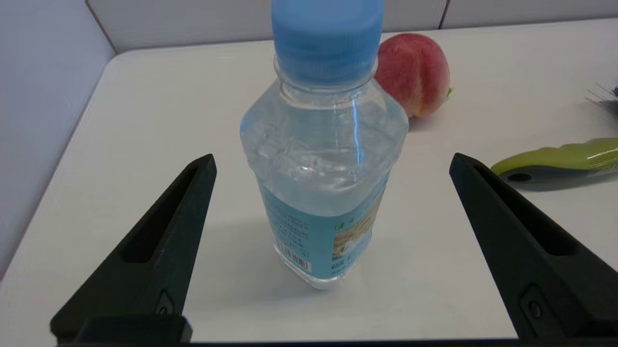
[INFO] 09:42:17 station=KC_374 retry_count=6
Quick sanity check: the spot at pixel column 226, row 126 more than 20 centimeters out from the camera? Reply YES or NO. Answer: YES
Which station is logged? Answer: The logged station is KC_374.
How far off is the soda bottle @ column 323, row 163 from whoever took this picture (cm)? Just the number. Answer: 11.4
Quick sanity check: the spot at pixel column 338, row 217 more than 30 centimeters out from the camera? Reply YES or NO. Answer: NO
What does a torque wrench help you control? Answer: It helps you control how tightly a bolt or nut is fastened.
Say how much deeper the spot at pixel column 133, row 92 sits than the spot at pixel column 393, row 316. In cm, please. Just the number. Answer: 12.7
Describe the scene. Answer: A clear plastic bottle with a blue cap and a light blue label stands on a white surface between two black gripper fingers. A reddish-pink peach sits behind it, and a long green object is partly visible on the right. Grey panels run behind and to the left of the surface.
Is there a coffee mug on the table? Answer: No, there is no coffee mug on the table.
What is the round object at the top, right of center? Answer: A peach
